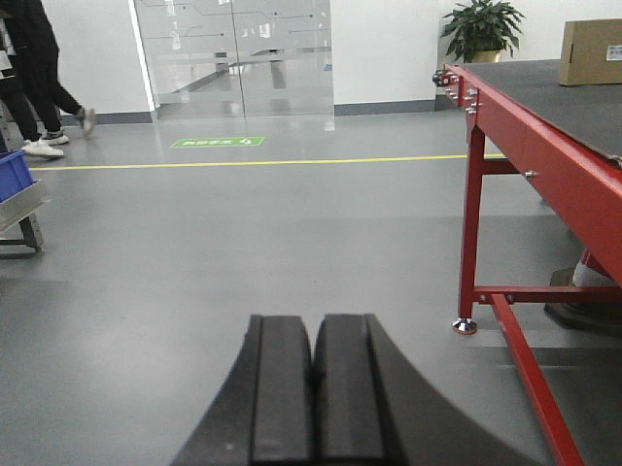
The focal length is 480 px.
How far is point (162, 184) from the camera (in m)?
3.145
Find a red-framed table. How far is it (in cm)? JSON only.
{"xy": [544, 146], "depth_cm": 83.4}
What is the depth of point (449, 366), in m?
1.439
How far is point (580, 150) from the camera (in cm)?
76.2
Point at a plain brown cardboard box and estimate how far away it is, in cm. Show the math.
Pixel: (592, 50)
Opposite edges: (590, 20), (590, 84)
Apparent span = 84 - 20 = 64 px
Actual span ≈ 16.5 cm
Distance = focal length × actual span / apparent span = 480 × 16.5 / 64 = 123.8 cm
